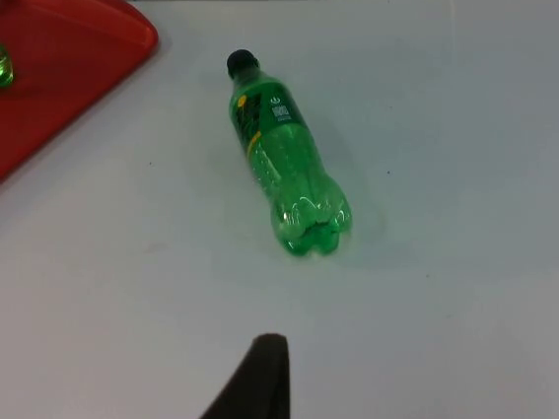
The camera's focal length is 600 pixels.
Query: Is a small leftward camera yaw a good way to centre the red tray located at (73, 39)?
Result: yes
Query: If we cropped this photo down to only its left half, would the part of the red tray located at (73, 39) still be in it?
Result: yes
